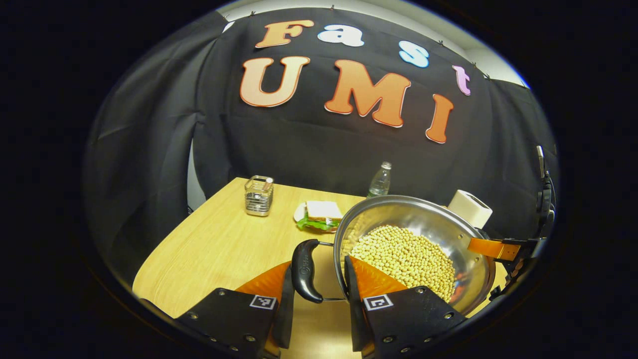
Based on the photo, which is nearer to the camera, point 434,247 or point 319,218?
point 434,247

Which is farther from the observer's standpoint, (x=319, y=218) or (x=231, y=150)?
(x=231, y=150)

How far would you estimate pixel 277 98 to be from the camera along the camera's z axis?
23.69 inches

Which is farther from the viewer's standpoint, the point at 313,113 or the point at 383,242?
the point at 313,113

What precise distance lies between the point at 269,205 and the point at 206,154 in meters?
0.558

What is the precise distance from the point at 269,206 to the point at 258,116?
0.479m

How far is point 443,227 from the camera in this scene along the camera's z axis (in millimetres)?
235

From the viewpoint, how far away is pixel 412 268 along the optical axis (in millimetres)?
178

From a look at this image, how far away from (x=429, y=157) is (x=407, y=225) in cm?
61.0

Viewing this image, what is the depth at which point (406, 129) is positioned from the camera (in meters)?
0.621

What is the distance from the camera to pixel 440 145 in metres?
0.637

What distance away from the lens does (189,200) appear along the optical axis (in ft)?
2.205

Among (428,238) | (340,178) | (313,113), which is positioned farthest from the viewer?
(340,178)

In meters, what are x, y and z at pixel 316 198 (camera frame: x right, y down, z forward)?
(-0.011, 0.074, 0.614)

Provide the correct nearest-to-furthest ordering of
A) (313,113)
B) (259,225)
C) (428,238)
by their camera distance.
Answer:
1. (428,238)
2. (259,225)
3. (313,113)

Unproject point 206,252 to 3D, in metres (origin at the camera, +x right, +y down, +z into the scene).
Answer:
(-0.244, 0.172, 0.245)

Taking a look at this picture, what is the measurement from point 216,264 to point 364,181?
709 mm

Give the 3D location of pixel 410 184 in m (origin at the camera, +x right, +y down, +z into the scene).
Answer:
(0.485, 0.020, 0.749)

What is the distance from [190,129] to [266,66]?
1.644 ft

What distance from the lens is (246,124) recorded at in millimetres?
660

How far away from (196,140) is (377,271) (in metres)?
0.909

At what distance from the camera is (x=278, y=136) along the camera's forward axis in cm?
68.3

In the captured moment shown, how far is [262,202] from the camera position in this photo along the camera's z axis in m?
0.429
